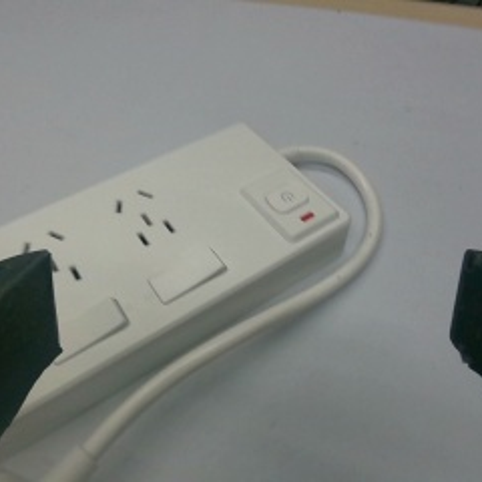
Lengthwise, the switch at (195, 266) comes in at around 2.9 cm.
